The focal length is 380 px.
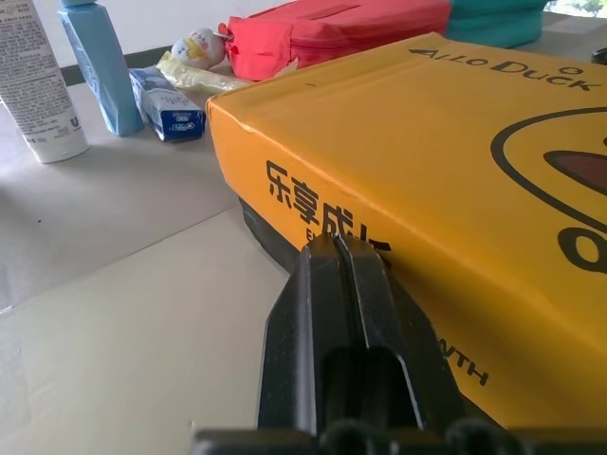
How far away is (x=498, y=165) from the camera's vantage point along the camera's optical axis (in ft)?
0.353

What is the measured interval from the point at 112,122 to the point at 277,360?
328mm

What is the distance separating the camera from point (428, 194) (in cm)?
9.7

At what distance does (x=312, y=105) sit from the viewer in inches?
5.85

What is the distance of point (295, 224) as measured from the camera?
137 mm

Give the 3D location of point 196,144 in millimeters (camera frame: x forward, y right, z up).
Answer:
(306, -88, 70)

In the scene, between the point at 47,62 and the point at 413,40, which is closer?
the point at 413,40

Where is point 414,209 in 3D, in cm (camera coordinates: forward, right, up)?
(9.2, 2.7, 0.5)

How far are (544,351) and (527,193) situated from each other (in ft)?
0.139

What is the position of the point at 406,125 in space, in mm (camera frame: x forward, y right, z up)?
(129, 35, 36)

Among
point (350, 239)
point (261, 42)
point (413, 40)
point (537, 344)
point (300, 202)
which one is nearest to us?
point (537, 344)

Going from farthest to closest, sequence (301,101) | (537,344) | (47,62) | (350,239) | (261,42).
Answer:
(261,42)
(47,62)
(301,101)
(350,239)
(537,344)

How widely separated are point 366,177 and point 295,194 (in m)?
0.032

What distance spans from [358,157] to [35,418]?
14.2 centimetres

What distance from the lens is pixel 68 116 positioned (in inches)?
11.35

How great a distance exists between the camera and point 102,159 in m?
0.294

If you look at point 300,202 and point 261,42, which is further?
point 261,42

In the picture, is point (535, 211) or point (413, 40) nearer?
point (535, 211)

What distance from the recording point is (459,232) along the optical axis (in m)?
0.086

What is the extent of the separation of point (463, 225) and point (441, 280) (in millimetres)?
14

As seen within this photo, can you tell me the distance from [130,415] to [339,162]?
11.1cm

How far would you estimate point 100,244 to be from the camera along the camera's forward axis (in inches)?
8.21

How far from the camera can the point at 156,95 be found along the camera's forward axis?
30.4 centimetres
